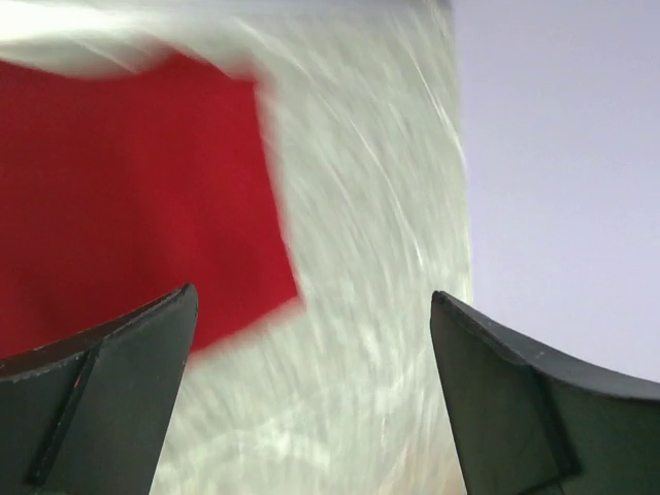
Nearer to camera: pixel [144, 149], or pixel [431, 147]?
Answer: Pixel [144, 149].
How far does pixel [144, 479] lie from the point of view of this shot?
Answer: Around 10.9 cm.
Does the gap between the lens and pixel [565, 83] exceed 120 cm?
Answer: No.
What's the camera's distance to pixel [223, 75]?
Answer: Around 31.7 cm.
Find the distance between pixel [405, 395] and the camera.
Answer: Around 57.9 cm.
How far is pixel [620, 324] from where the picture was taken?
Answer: Around 57.2 cm.
